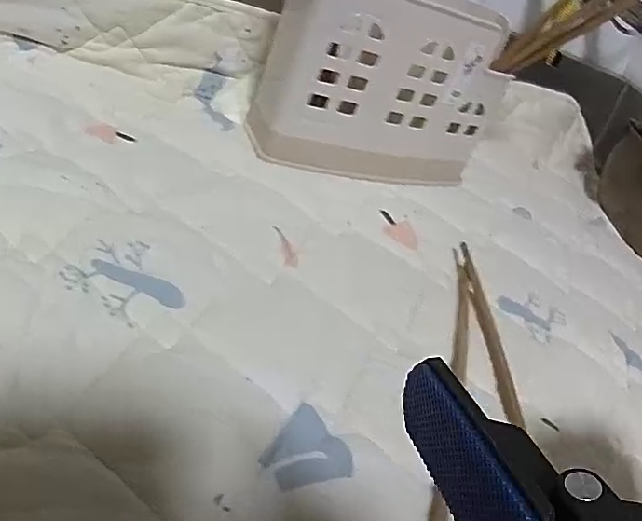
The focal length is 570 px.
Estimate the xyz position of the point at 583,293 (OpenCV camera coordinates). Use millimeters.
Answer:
(215, 30, 431)

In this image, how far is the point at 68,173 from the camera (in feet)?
0.99

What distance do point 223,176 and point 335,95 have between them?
95 millimetres

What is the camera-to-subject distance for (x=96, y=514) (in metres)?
0.18

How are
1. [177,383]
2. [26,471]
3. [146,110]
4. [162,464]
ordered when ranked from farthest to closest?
[146,110], [177,383], [162,464], [26,471]

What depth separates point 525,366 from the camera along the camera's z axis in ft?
1.10

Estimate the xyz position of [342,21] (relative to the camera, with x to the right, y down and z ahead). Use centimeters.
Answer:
(1.9, -14.8, 34.2)

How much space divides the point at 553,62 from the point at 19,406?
2.118 feet

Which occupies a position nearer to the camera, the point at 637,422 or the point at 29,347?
the point at 29,347

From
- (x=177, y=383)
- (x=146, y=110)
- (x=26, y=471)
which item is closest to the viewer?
(x=26, y=471)

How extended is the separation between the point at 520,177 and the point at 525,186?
1.6 cm

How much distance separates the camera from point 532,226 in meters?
0.48

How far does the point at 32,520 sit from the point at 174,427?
7.0 centimetres

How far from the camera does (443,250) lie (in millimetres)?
394

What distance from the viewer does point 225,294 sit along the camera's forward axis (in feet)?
0.94

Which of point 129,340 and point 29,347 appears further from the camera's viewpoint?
point 129,340

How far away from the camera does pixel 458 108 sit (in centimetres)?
42.6

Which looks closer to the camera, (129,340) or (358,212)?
(129,340)

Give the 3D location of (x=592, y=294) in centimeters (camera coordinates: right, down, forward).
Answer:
(22.6, 3.2, 43.6)

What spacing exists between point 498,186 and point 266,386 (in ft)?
1.15

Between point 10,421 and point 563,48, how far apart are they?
69.8cm

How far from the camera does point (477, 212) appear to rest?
0.46 meters

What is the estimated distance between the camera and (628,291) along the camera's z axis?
18.35 inches
